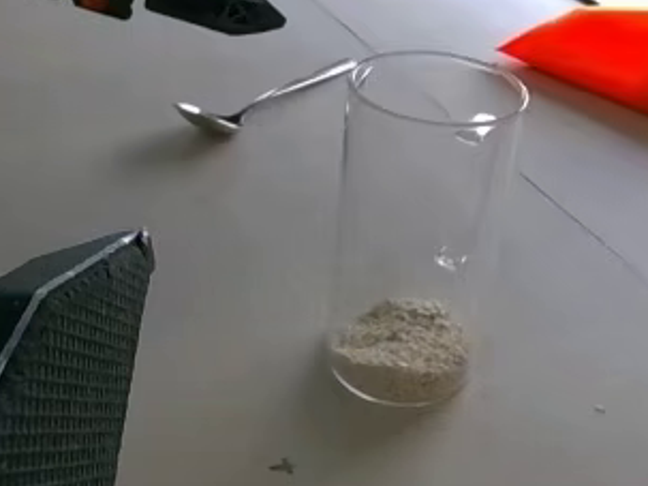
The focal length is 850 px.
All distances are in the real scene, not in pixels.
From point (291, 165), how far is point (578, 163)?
18.2 centimetres

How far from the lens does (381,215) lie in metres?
0.306

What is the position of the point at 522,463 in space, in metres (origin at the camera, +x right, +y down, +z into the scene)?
(0.075, 0.082, 0.315)

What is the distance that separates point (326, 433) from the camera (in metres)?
0.322

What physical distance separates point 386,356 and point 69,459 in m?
0.259

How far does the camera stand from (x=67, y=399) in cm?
7.8

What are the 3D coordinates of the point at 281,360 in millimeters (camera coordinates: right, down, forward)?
(-17, 49, 354)

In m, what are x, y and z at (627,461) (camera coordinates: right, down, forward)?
(0.116, 0.083, 0.318)

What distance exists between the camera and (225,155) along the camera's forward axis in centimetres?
48.4

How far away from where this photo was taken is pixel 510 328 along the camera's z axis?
37.7 cm

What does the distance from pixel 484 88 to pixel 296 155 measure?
7.42 inches

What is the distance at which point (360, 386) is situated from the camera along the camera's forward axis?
33.8cm

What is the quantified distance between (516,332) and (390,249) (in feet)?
0.312

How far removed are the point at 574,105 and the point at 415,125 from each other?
355mm

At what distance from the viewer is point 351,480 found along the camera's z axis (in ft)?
0.997

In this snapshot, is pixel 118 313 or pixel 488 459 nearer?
pixel 118 313

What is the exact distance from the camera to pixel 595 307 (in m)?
0.393

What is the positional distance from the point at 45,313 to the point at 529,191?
0.433 m

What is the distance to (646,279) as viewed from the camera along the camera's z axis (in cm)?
41.4
